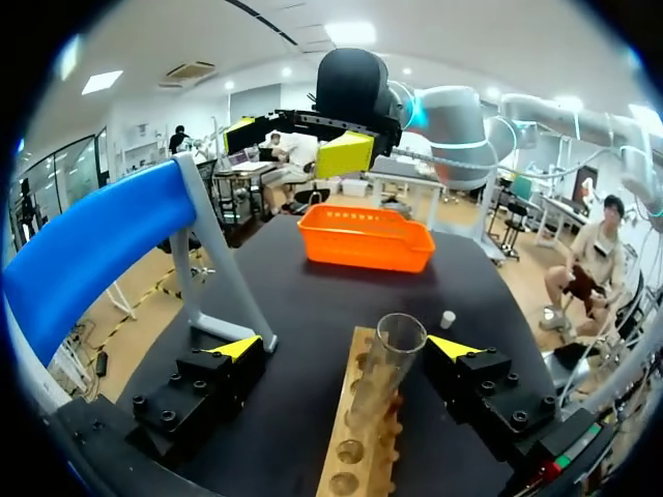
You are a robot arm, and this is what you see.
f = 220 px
- Would you say the spot at pixel column 258, row 431 is behind the spot at pixel column 293, row 72, depth-wise, from the camera's view? True or false?
- false
- Under 80 mm from the camera, the spot at pixel column 157, row 212? True or false?
- false
- Are the camera and the spot at pixel column 403, row 392 separated by more than 100 mm? True or false?
- true
- Which object, the spot at pixel column 436, row 238 or the spot at pixel column 267, row 202, has more distance to the camera? Answer in a sentence.
- I think the spot at pixel column 267, row 202.
- Give the depth of the spot at pixel column 176, row 122 relative to the camera. Answer in a sentence.
- The spot at pixel column 176, row 122 sits about 3084 mm away.
